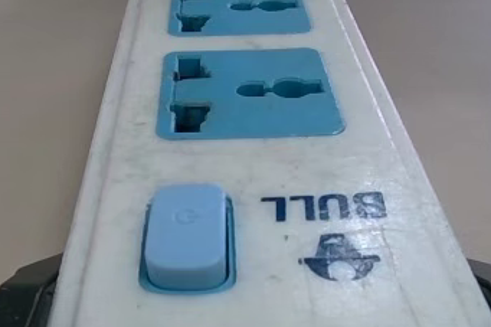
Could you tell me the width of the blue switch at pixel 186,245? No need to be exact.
Best guess: 1 cm.
